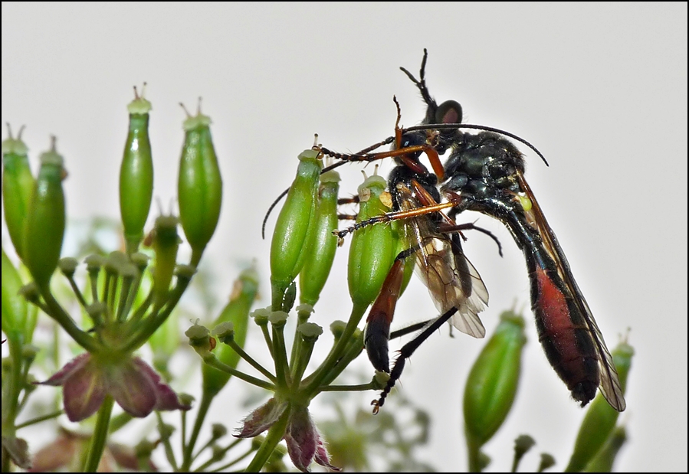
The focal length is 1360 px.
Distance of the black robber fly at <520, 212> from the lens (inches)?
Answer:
2.6
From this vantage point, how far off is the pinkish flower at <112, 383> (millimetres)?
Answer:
51
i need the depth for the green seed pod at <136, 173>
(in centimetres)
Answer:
5.5
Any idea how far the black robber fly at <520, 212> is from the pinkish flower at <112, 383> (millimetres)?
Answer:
23
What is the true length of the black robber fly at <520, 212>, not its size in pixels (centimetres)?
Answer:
1.9
